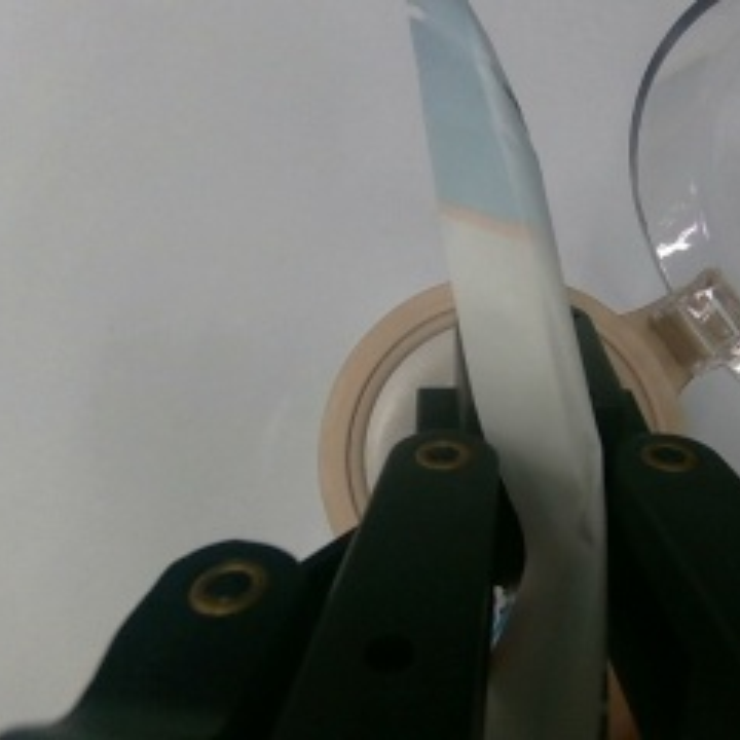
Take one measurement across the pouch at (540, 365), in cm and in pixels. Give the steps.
Real size ≈ 1.6 cm
Endpoints: (468, 373), (581, 361)
Size in the image = √((581 − 468)² + (373 − 361)²) = 114 px
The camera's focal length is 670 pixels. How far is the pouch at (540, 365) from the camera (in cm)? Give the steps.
Depth = focal length × real size / size in the image = 670 × 1.6 / 114 = 9.4 cm
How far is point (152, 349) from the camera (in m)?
0.236
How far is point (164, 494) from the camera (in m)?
0.231
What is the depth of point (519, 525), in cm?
8.5
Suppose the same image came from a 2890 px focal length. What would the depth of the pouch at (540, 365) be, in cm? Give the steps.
Depth = focal length × real size / size in the image = 2890 × 1.6 / 114 = 40.6 cm
